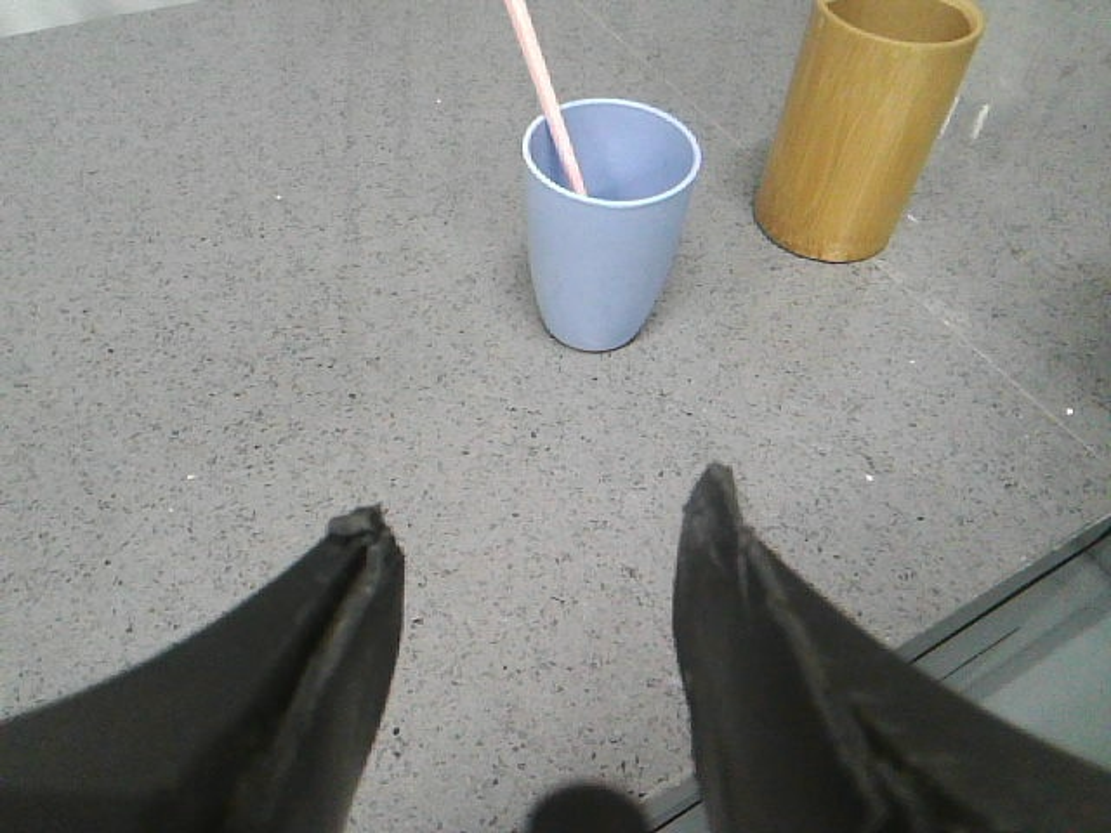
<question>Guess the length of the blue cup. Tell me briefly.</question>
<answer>The estimated length of the blue cup is 11.8 cm.</answer>
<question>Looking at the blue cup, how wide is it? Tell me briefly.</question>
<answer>The true width of the blue cup is 6.8 cm.</answer>
